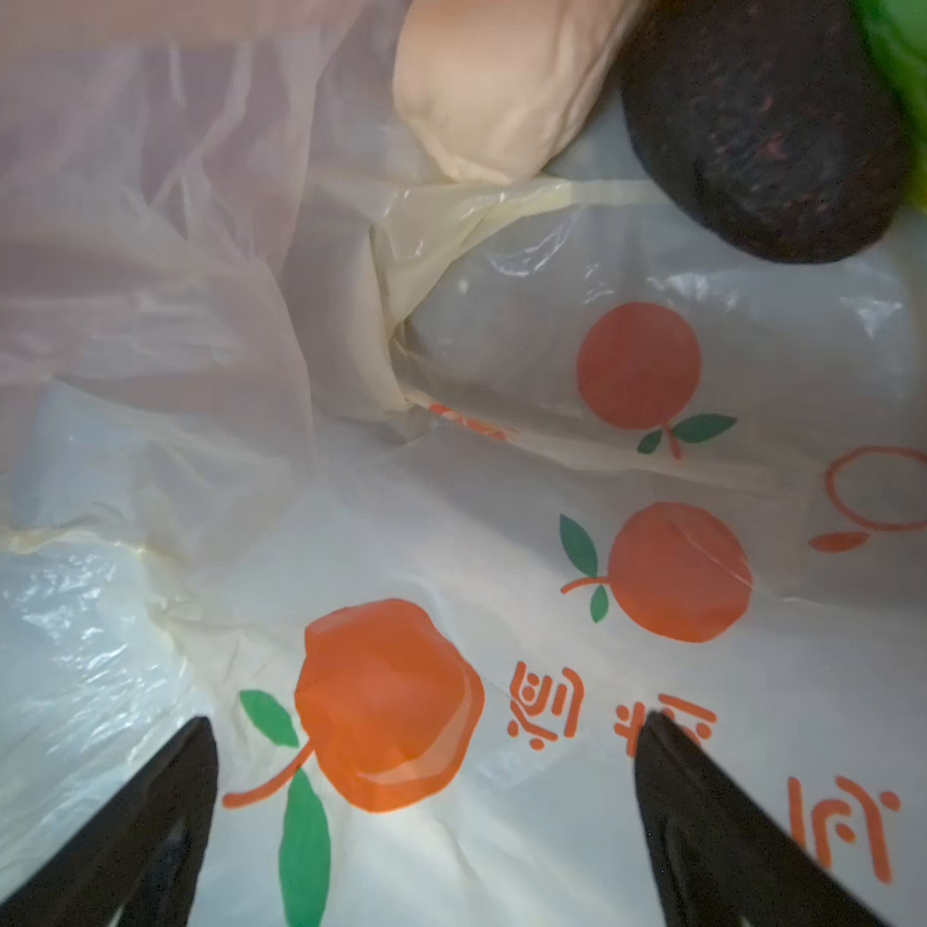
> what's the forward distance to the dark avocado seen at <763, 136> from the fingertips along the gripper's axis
Looks like 9.7 cm.
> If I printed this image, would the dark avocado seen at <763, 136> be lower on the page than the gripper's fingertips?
No.
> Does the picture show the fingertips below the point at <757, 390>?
Yes.
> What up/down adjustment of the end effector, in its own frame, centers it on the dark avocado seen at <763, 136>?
Go 9.6 cm up.
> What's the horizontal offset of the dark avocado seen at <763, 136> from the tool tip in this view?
My estimate is 9.4 cm to the right.
